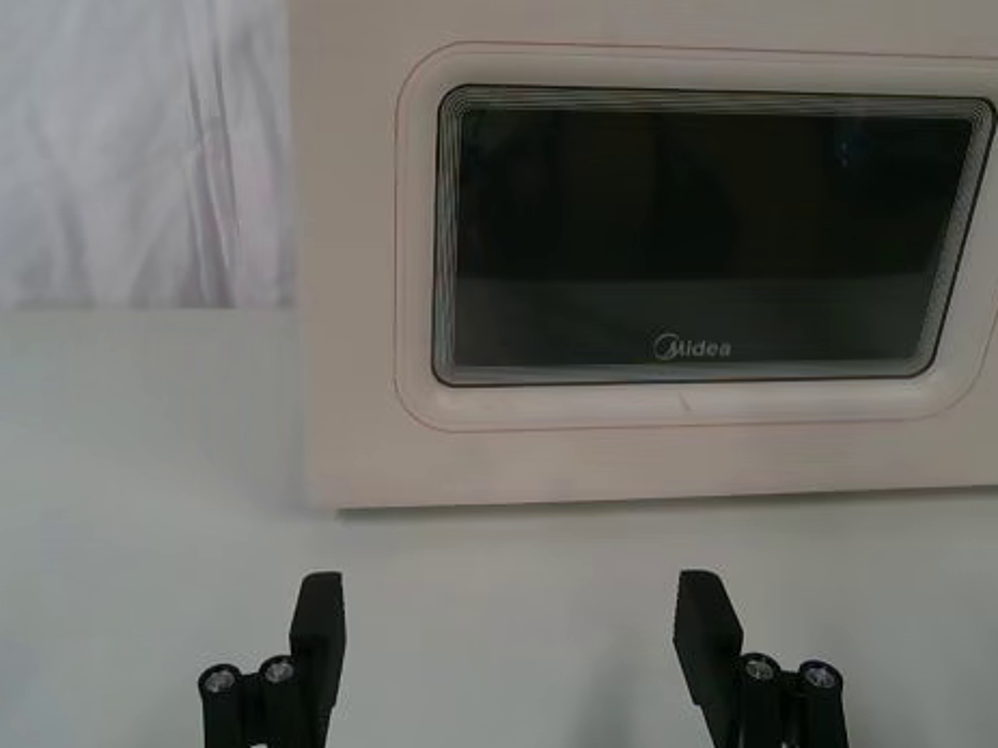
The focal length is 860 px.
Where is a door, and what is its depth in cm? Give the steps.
Pixel: (714, 253)
Opposite edges: (436, 235), (962, 246)
Size in the image = sqrt((962 - 436)^2 + (246 - 235)^2) = 526 px
Real size ≈ 22.8 cm
Depth = focal length * real size / size in the image = 860 * 22.8 / 526 = 37.3 cm
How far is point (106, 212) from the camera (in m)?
0.665
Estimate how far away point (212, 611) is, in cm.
34.7
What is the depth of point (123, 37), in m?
0.621
